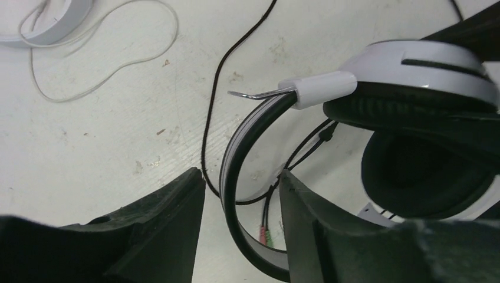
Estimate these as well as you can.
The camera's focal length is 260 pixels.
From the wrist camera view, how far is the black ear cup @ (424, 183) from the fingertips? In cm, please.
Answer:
14 cm.
